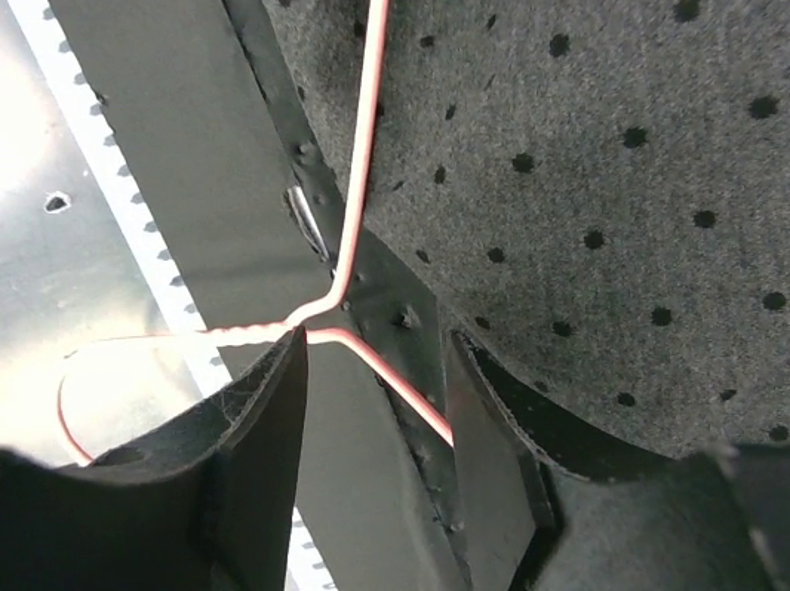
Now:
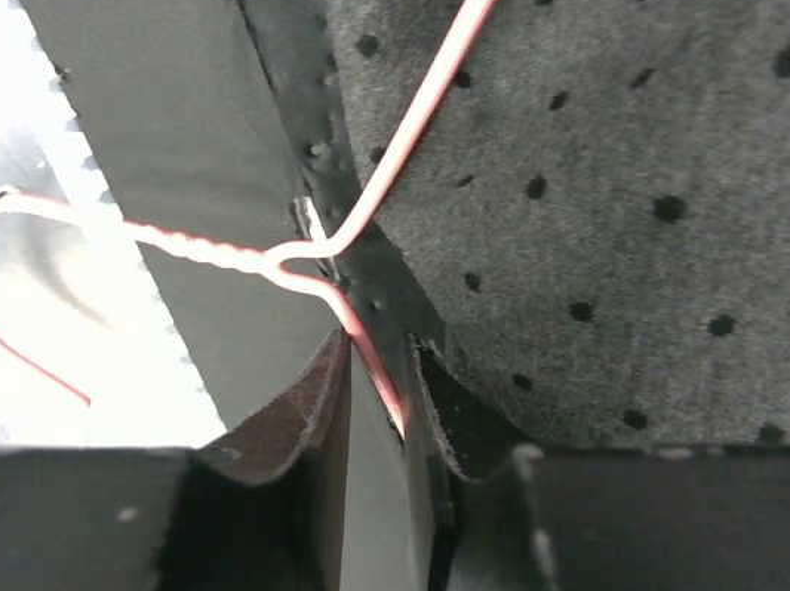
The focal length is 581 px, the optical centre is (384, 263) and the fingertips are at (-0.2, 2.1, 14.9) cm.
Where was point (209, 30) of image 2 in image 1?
[215, 58]
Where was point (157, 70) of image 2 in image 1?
[176, 92]
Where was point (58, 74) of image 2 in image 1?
[99, 100]
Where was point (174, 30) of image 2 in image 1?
[188, 59]
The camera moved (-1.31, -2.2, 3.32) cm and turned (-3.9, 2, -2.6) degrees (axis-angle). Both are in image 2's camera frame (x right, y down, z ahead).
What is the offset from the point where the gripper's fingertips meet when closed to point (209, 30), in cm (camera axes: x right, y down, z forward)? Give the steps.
Same point in image 1: (215, 58)
Lens distortion: small
With the camera's turn undone = (215, 58) rotated by (3.9, -2, 2.6) degrees = (199, 2)
Parallax in y = 2 − 30 = -28 px
Pixels from centre = 2 − 263 = -261 px
Depth = (focal length × move down − pixels from centre × move ahead) ÷ parallax = (581 × (-2.2) − (-261) × 3.32) ÷ (-28) = (-1278.2 − (-866.52)) ÷ (-28) = -411.68 ÷ (-28) = 14.7 cm
Right of the camera = (x − centre x) × depth ÷ focal length = (209 − 384) × 14.7 ÷ 581 = -4.4 cm
Down from the camera = (y − centre y) × depth ÷ focal length = (30 − 263) × 14.7 ÷ 581 = -5.9 cm
From the fingertips = (right, down, depth) − fingertips = (-4.4, -5.9, 14.7) − (-0.2, 2.1, 14.9) = (-4.2, -8.0, -0.2) cm
Would the fingertips close on that exact spot? no
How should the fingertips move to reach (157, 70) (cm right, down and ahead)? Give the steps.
Same point in image 1: (176, 92)
Lens distortion: small
With the camera's turn undone = (176, 92) rotated by (3.9, -2, 2.6) degrees = (157, 35)
Parallax in y = 35 − 70 = -35 px
Pixels from centre = 35 − 263 = -228 px
Depth = (focal length × move down − pixels from centre × move ahead) ÷ parallax = (581 × (-2.2) − (-228) × 3.32) ÷ (-35) = (-1278.2 − (-756.96)) ÷ (-35) = -521.24 ÷ (-35) = 14.9 cm
Right of the camera = (x − centre x) × depth ÷ focal length = (157 − 384) × 14.9 ÷ 581 = -5.8 cm
Down from the camera = (y − centre y) × depth ÷ focal length = (70 − 263) × 14.9 ÷ 581 = -4.9 cm
From the fingertips = (right, down, depth) − fingertips = (-5.8, -4.9, 14.9) − (-0.2, 2.1, 14.9) = (-5.6, -7.0, 0.0) cm
Would the fingertips close on that exact spot? no
